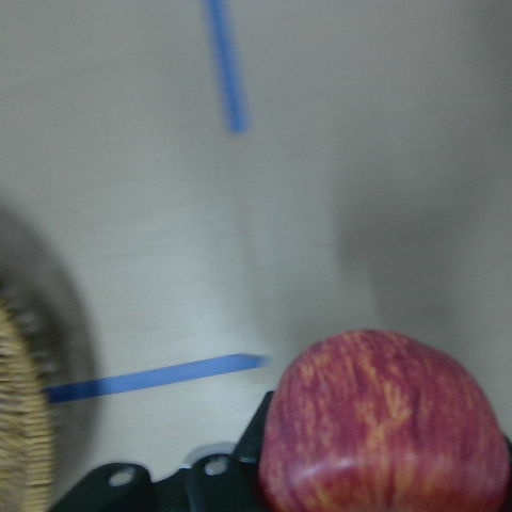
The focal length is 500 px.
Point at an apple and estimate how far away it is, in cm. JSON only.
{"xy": [381, 426], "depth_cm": 10.2}
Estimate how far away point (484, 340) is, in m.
0.260
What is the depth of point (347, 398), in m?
0.107
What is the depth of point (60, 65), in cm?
25.5
